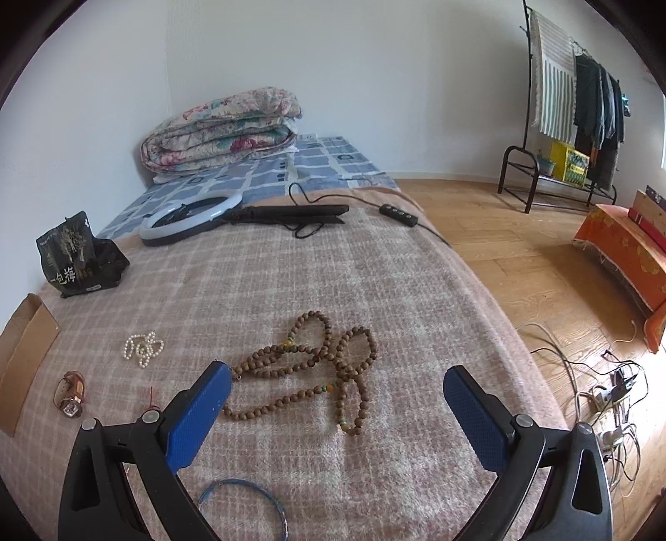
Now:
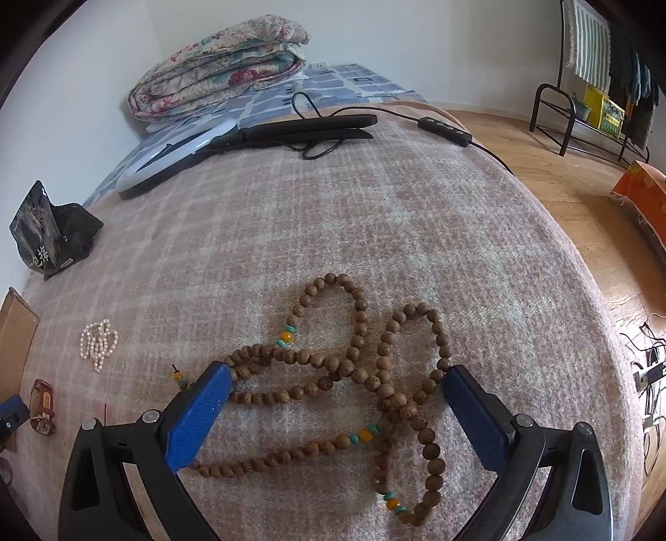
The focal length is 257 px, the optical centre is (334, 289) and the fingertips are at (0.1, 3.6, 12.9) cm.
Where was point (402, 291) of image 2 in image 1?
[352, 321]
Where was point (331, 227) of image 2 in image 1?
[313, 286]
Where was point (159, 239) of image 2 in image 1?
[192, 284]
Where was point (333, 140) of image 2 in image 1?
[317, 224]
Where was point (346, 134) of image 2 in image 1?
[326, 219]
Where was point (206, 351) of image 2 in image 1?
[237, 351]
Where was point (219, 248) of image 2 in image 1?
[241, 294]
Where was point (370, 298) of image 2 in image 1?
[334, 324]
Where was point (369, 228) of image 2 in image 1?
[336, 287]
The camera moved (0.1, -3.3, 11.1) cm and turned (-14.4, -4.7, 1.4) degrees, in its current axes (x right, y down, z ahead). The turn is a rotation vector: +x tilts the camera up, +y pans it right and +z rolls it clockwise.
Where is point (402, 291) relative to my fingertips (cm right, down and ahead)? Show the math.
Match in image 1: (352, 321)
Lens distortion: small
Without the rotation = (352, 321) rotated by (14.4, 4.7, -1.4) degrees = (373, 255)
Shift in y = 255 - 291 = -36 px
Pixels from centre = 255 - 289 = -34 px
Depth = (focal length * move down - pixels from centre * move ahead) / shift = (257 * (-3.3) - (-34) * 11.1) / (-36) = (-848.1 - (-377.4)) / (-36) = -470.7 / (-36) = 13.1 cm
Right of the camera = (x - centre x) * depth / focal length = (402 - 334) * 13.1 / 257 = 3.5 cm
Down from the camera = (y - centre y) * depth / focal length = (291 - 289) * 13.1 / 257 = 0.1 cm
Offset = (right, down, depth) - fingertips = (3.5, 0.1, 13.1) - (0.1, 3.6, 12.9) = (3.4, -3.5, 0.2) cm
If I closed now, would that point be between the fingertips? no
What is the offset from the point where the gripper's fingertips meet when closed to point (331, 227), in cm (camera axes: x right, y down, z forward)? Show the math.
Match in image 1: (313, 286)
Lens distortion: small
Without the rotation = (313, 286) rotated by (14.4, 4.7, -1.4) degrees = (333, 220)
Shift in y = 220 - 227 = -7 px, too small to triangulate
Depth by eye ≈ 17.1 cm
Right of the camera = (x - centre x) * depth / focal length = (331 - 334) * 17.1 / 257 = -0.2 cm
Down from the camera = (y - centre y) * depth / focal length = (227 - 289) * 17.1 / 257 = -4.1 cm
Offset = (right, down, depth) - fingertips = (-0.2, -4.1, 17.1) - (0.1, 3.6, 12.9) = (-0.3, -7.7, 4.2) cm
If I closed now, would that point be between the fingertips? no
